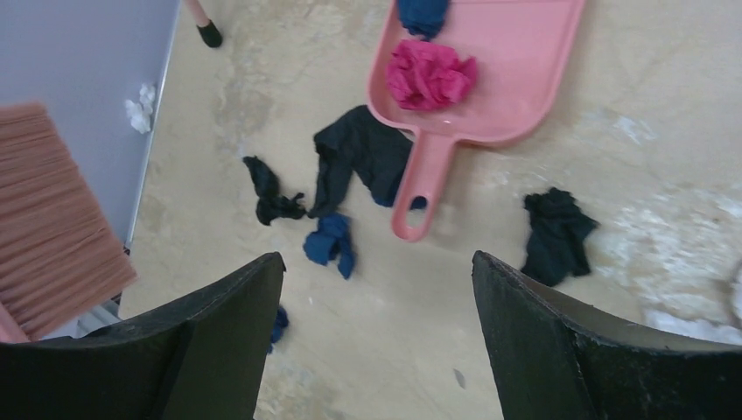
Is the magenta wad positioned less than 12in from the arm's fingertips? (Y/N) Y.
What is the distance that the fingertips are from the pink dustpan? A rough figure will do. Roughly 8in.
